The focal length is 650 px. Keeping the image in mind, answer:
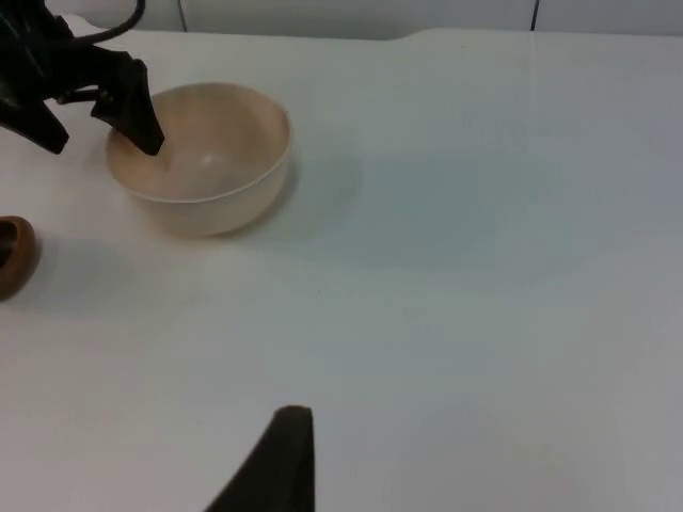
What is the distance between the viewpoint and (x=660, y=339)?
454mm

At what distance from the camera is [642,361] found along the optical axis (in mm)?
444

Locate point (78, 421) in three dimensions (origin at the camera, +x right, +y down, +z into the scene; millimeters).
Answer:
(-173, 98, 435)

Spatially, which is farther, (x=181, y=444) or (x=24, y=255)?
(x=24, y=255)

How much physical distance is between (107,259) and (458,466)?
31.7 centimetres

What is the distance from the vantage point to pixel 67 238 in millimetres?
544

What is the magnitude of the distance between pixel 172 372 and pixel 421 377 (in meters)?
0.173

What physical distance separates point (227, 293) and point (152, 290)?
5.9 cm

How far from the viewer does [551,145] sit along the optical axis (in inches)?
23.31

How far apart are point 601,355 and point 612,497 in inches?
3.93

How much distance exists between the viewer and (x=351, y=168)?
58.5 cm

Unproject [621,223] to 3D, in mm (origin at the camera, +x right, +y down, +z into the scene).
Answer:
(226, -41, 526)

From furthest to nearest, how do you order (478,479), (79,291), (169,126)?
(169,126)
(79,291)
(478,479)

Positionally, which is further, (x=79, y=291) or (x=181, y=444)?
(x=79, y=291)

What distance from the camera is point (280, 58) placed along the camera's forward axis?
0.705 metres

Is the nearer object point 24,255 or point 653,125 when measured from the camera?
point 24,255

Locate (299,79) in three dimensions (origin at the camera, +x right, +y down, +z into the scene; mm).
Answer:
(-42, -203, 678)

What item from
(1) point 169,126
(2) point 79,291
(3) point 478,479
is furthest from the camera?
(1) point 169,126

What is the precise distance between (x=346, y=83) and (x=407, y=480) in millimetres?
422

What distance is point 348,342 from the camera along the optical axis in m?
0.464

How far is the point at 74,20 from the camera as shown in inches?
30.33

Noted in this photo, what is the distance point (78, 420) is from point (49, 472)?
0.036 m

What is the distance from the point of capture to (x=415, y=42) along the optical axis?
2.340 ft
